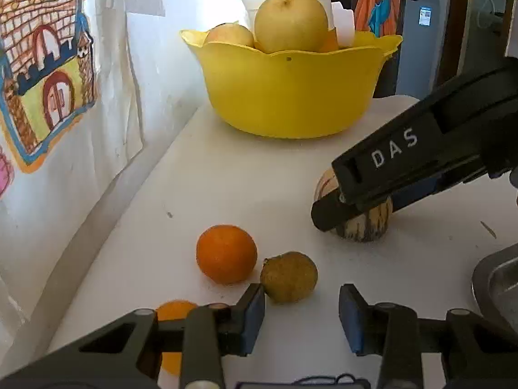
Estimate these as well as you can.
Is the gripper opening of 5 cm wide enough to fit around the small orange near (225,250)? Reply YES or NO.
=> YES
is the small brownish round fruit near (289,276) down or up from the yellow bowl near (281,93) in the frame
=> down
If the gripper picked up the small brownish round fruit near (289,276), would it bring it closer to the camera or farther from the camera to place it at the yellow bowl near (281,93)?
=> farther
